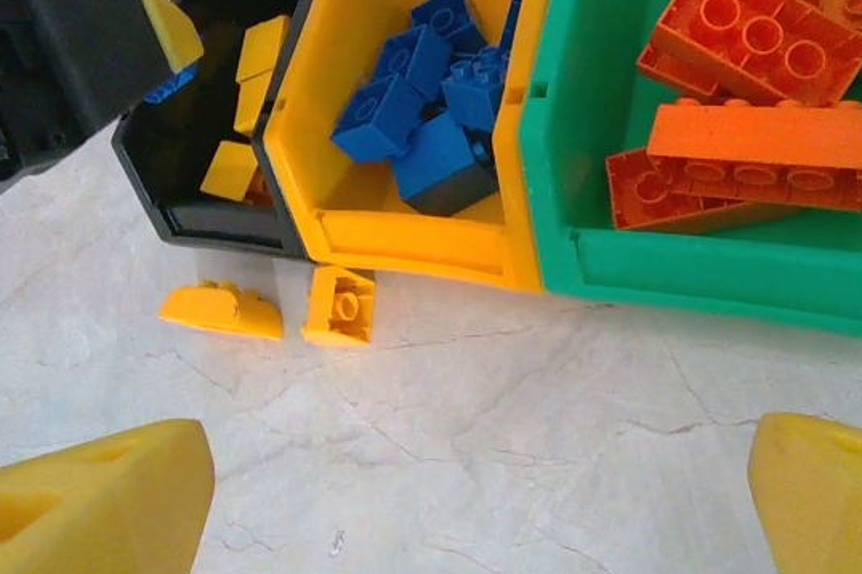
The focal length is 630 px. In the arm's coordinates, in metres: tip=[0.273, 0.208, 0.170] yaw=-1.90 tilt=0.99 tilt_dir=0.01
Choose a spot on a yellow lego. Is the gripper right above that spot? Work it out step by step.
Yellow lego: at (342, 297)
Where the gripper would land: (683, 484)
Offset right in the image ≈ -0.135 m
Offset up in the image ≈ 0.083 m
Image right, in the arm's axes = (cos(yaw), sin(yaw)) = (cos(-1.90), sin(-1.90)) = (-0.323, -0.946)
Image up, in the arm's axes = (-sin(yaw), cos(yaw)) = (0.946, -0.323)
Move = offset right · image right + offset up · image up = -0.135 · (-0.323, -0.946) + 0.083 · (0.946, -0.323) = (0.122, 0.101) m
New position = tip + move = (0.273, 0.208) + (0.122, 0.101) = (0.395, 0.309) m
Length of the move = √(0.122² + 0.101²) = 0.158 m
Lined up (within 0.02 m)? 0.158 ≥ 0.02, so no
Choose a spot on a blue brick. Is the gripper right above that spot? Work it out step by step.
Blue brick: at (417, 53)
Where the gripper would land: (683, 484)
Offset right in the image ≈ -0.081 m
Offset up in the image ≈ 0.182 m
Image right, in the arm's axes = (cos(yaw), sin(yaw)) = (cos(-1.90), sin(-1.90)) = (-0.323, -0.946)
Image up, in the arm's axes = (-sin(yaw), cos(yaw)) = (0.946, -0.323)
Move = offset right · image right + offset up · image up = -0.081 · (-0.323, -0.946) + 0.182 · (0.946, -0.323) = (0.198, 0.018) m
New position = tip + move = (0.273, 0.208) + (0.198, 0.018) = (0.471, 0.226) m
Length of the move = √(0.198² + 0.018²) = 0.199 m
Lined up (within 0.02 m)? 0.199 ≥ 0.02, so no
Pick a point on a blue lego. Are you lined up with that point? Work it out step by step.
Blue lego: at (382, 117)
Where the gripper would land: (683, 484)
Offset right in the image ≈ -0.093 m
Offset up in the image ≈ 0.147 m
Image right, in the arm's axes = (cos(yaw), sin(yaw)) = (cos(-1.90), sin(-1.90)) = (-0.323, -0.946)
Image up, in the arm's axes = (-sin(yaw), cos(yaw)) = (0.946, -0.323)
Move = offset right · image right + offset up · image up = -0.093 · (-0.323, -0.946) + 0.147 · (0.946, -0.323) = (0.169, 0.040) m
New position = tip + move = (0.273, 0.208) + (0.169, 0.040) = (0.442, 0.248) m
Length of the move = √(0.169² + 0.040²) = 0.174 m
Lined up (within 0.02 m)? 0.174 ≥ 0.02, so no
